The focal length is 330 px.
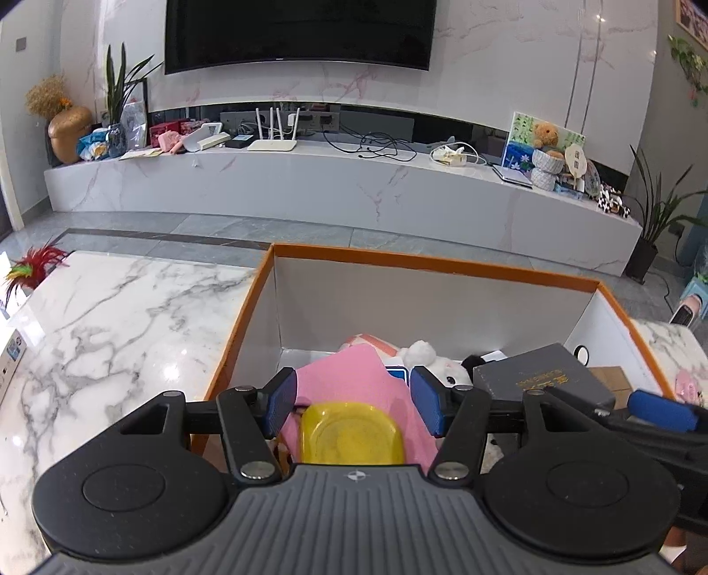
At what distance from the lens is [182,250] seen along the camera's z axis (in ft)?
3.88

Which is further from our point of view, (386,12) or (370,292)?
(386,12)

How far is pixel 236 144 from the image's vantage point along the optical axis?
1.28 meters

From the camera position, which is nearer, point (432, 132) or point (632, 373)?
point (632, 373)

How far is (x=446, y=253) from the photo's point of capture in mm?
1306

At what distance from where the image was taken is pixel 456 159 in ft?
4.16

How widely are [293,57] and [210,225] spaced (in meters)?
0.82

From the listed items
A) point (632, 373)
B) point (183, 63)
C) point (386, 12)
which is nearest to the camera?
point (632, 373)

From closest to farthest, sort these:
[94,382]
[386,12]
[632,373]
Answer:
[632,373] → [94,382] → [386,12]

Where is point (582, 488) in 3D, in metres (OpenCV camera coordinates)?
(0.046, 0.039, 0.046)

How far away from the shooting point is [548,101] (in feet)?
3.71

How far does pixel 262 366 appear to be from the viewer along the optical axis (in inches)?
9.03

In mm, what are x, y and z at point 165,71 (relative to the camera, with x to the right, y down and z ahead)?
(-906, -1068, 1104)

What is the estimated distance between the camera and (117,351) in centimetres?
28.2

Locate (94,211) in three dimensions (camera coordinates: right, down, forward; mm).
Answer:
(-1544, -496, 1450)

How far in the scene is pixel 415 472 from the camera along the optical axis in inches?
2.41

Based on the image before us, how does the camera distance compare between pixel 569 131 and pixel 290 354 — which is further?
pixel 569 131

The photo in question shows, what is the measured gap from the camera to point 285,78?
1226mm

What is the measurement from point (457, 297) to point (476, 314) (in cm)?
2.7

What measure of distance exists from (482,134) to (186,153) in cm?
135.5

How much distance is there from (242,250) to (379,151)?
0.69m

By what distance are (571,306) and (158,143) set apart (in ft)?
5.86

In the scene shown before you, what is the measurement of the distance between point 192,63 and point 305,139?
0.69m
